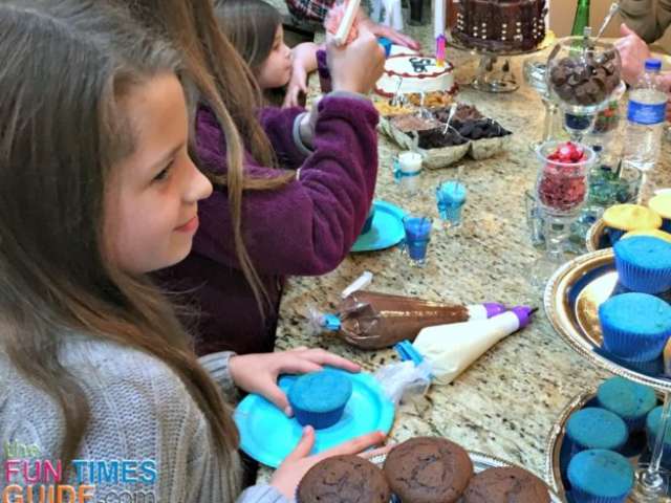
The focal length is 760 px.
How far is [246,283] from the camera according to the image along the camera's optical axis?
1.20m

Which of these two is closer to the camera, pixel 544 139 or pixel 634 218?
pixel 634 218

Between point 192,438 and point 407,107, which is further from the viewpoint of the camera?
point 407,107

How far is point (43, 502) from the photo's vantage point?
0.66 meters

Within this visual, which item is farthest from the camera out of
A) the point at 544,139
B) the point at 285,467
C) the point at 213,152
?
the point at 544,139

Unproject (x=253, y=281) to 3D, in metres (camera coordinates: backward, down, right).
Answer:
(-1.14, 0.04, -0.12)

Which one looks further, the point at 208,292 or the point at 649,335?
the point at 208,292

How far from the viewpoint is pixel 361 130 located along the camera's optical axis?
47.6 inches

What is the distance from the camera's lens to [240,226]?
1081 millimetres

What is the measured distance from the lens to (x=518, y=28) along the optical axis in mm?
2014

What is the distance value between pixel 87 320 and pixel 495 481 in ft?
1.43

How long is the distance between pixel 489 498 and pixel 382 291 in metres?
0.53

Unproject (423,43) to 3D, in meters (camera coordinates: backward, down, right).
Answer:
(-2.50, -0.69, 0.29)

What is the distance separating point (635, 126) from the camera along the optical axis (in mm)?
1590

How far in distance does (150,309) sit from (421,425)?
1.28 ft

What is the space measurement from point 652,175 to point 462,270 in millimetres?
558

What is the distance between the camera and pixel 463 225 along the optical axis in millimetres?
1447

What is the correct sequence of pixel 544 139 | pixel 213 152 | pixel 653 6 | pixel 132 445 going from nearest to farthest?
pixel 132 445 → pixel 213 152 → pixel 544 139 → pixel 653 6

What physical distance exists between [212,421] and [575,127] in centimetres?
108

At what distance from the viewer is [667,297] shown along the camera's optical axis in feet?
2.89

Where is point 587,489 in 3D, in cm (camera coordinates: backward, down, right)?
(-85, 27, 28)

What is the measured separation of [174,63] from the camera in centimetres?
80

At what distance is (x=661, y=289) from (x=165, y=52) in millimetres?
611
